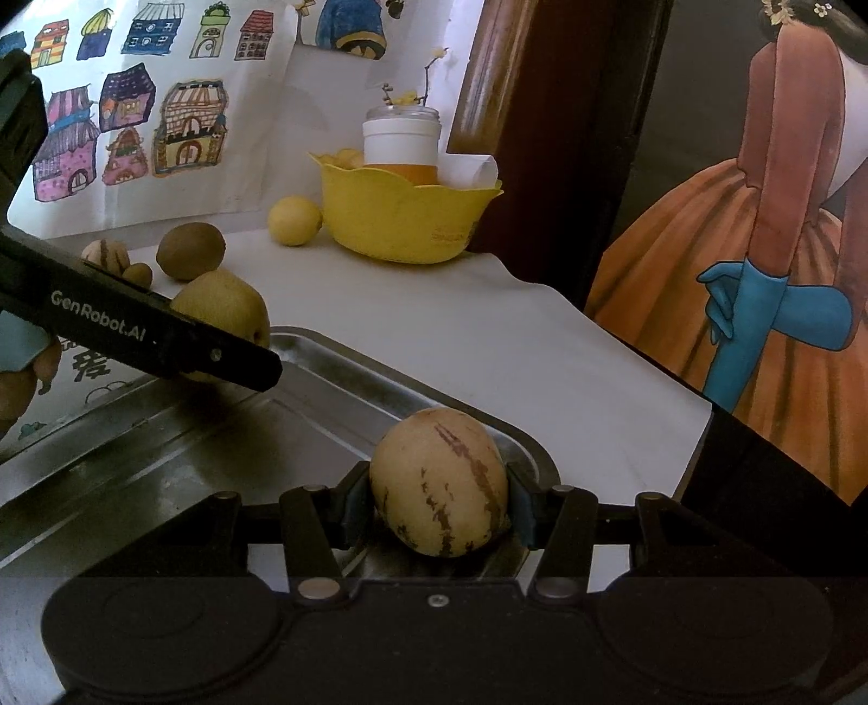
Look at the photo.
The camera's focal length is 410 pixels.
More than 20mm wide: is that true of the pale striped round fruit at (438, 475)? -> yes
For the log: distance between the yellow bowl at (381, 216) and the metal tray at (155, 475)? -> 302mm
